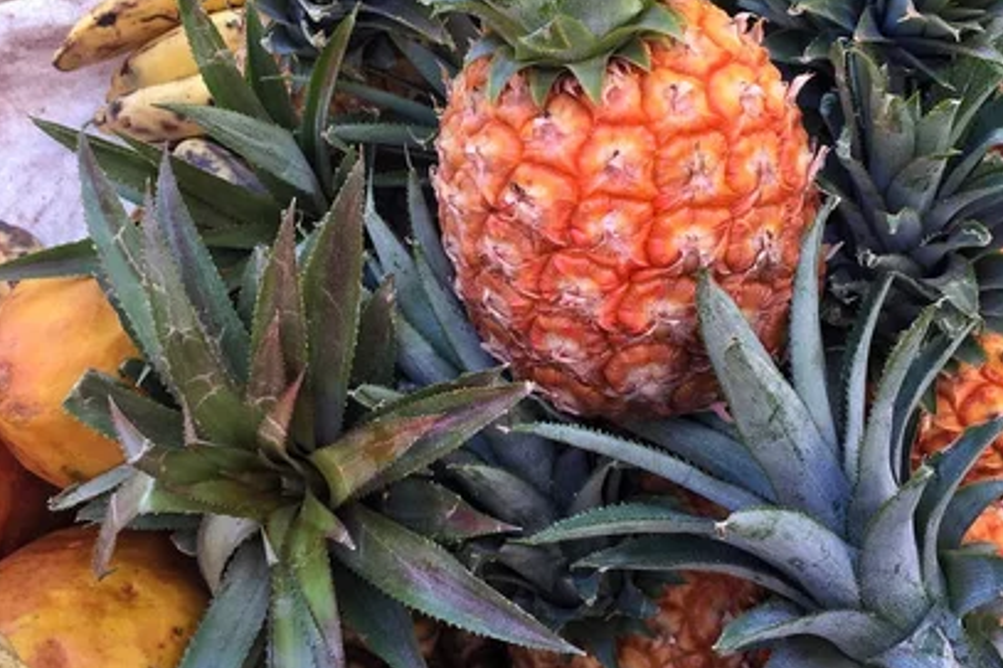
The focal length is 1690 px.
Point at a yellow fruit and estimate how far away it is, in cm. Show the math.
Pixel: (627, 215)
Opposite edges: (494, 348), (775, 67)
Size in the image = √((775 − 494)² + (348 − 67)²) = 397 px
Real size ≈ 12.9 cm
Distance from the camera = focal length × real size ÷ size in the image = 1690 × 12.9 ÷ 397 = 54.9 cm
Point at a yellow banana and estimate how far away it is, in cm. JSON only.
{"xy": [149, 11], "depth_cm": 92.4}
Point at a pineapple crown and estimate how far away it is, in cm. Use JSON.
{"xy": [284, 462], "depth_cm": 56.8}
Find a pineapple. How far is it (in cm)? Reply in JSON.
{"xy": [587, 3], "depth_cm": 53.1}
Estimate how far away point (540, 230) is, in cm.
54.3
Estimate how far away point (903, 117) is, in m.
0.577
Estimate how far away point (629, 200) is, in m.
0.538
